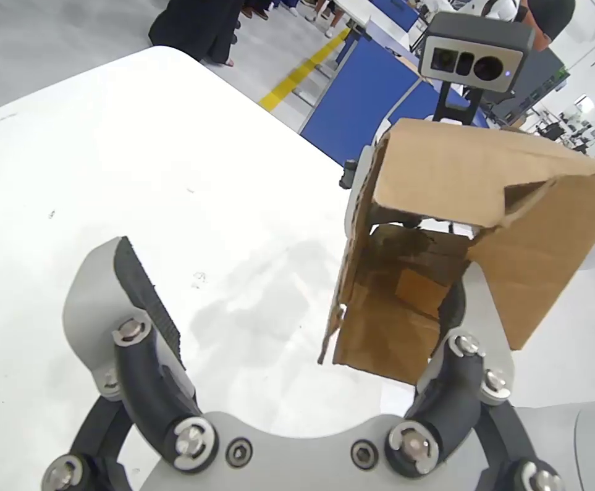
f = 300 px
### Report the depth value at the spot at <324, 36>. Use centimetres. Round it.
Approximately 331 centimetres.

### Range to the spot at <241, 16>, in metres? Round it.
Roughly 2.54 metres.

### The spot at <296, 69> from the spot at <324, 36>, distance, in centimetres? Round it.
Looks like 127 centimetres.

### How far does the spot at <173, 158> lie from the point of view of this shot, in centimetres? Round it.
Maybe 43 centimetres.

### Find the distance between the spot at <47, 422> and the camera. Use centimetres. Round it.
The depth is 22 centimetres.

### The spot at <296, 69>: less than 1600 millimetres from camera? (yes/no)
No

